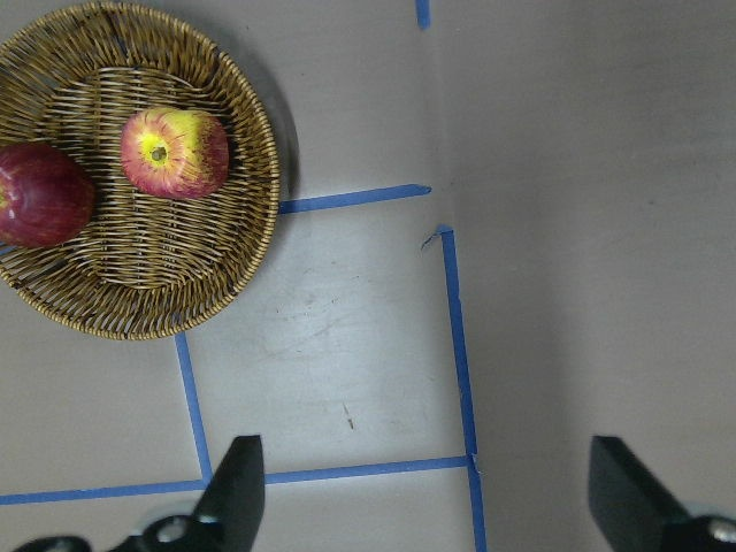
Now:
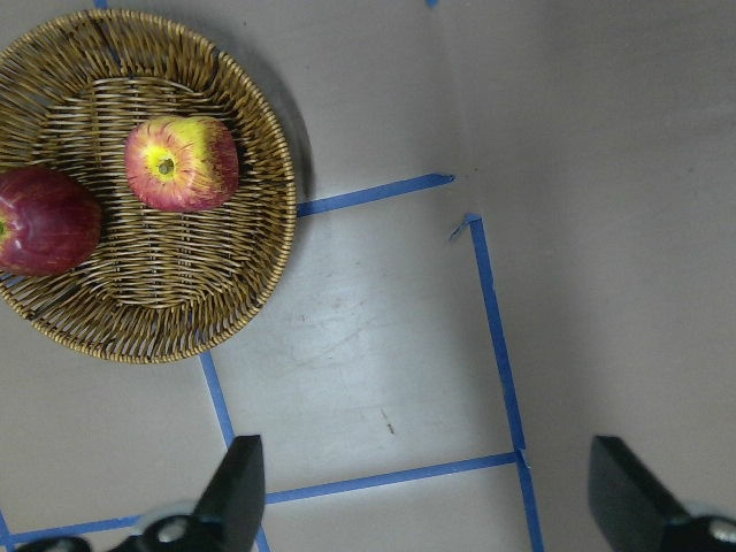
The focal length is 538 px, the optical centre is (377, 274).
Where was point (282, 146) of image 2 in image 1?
[270, 145]
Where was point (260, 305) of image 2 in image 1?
[236, 293]
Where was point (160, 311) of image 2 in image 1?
[141, 291]
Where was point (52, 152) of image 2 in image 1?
[53, 131]
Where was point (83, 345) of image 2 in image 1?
[64, 317]
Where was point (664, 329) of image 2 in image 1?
[616, 351]
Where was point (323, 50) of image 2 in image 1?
[318, 60]
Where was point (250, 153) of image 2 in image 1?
[240, 149]
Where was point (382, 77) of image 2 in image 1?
[370, 90]
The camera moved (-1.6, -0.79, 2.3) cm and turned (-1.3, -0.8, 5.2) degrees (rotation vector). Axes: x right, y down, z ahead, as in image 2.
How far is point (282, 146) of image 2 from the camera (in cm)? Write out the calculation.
Match in image 1: (270, 145)
Lens distortion: small
Corrected for the turn = (270, 145) rotated by (1.3, 0.8, -5.2) degrees = (265, 142)
Shift in x = 265 − 282 = -17 px
Pixels from centre = 265 − 377 = -112 px
Depth = (focal length × move right − pixels from centre × move ahead) / shift = (538 × (-1.6) − (-112) × 2.3) / (-17) = (-860.8 − (-257.6)) / (-17) = -603.2 / (-17) = 35.5 cm
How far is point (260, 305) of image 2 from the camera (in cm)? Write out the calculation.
Match in image 1: (236, 293)
Lens distortion: small
Corrected for the turn = (236, 293) rotated by (1.3, 0.8, -5.2) degrees = (246, 293)
Shift in x = 246 − 260 = -14 px
Pixels from centre = 246 − 377 = -131 px
Depth = (focal length × move right − pixels from centre × move ahead) / shift = (538 × (-1.6) − (-131) × 2.3) / (-14) = (-860.8 − (-301.3)) / (-14) = -559.5 / (-14) = 40.0 cm
